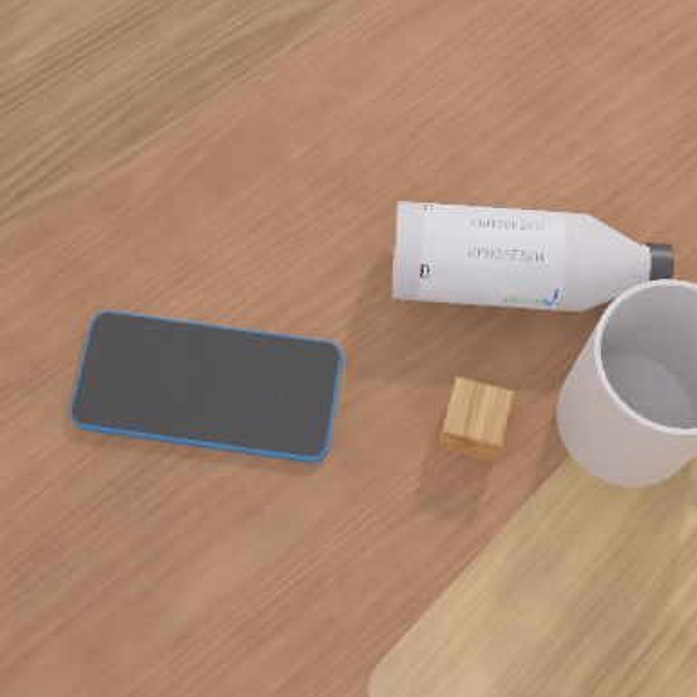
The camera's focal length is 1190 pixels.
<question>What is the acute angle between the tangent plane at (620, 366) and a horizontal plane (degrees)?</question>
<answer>0 deg</answer>
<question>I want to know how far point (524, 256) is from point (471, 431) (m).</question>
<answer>0.105 m</answer>
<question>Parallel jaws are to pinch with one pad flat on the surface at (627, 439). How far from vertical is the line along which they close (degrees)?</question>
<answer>90 deg</answer>
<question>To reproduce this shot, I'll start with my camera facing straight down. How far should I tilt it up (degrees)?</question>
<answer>20 deg</answer>
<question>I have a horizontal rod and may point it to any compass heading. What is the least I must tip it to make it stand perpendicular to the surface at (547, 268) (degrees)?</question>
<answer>56 deg</answer>
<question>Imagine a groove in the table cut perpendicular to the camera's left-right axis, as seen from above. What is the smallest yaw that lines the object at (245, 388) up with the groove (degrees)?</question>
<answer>84 deg</answer>
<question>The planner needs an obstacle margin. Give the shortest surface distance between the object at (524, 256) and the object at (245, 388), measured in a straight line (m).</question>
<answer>0.043 m</answer>
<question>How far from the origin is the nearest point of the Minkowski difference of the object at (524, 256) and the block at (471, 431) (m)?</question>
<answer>0.049 m</answer>
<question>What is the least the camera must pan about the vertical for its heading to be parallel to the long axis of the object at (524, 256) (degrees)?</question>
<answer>88 deg</answer>
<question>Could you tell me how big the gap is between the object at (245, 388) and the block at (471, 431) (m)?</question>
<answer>0.062 m</answer>
